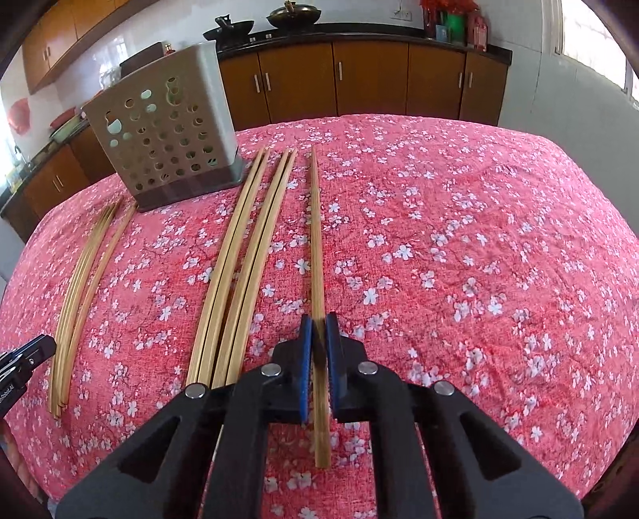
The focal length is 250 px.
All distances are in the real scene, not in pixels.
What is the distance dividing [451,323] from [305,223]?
0.390 feet

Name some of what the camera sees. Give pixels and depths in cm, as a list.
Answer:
- beige perforated utensil holder (167,132): 16.1 cm

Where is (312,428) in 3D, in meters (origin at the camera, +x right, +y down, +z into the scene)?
(-0.003, 0.079, 0.095)

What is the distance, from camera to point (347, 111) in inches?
47.35

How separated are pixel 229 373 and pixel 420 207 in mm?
176

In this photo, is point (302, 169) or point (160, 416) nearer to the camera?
point (160, 416)

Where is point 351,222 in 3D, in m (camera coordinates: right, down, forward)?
(0.023, -0.026, 0.174)

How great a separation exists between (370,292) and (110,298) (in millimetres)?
201

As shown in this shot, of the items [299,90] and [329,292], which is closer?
[329,292]

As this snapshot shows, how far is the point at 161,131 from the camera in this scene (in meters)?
0.16

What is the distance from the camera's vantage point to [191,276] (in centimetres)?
15.4

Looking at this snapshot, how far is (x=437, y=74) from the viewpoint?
38.65 inches

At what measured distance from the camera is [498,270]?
0.13m

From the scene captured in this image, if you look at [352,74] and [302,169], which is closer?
[302,169]

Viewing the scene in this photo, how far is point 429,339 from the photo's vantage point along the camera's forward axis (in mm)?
115

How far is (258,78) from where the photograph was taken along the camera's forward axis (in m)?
0.99

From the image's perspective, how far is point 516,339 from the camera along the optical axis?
0.10m

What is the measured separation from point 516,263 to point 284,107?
4.418 feet
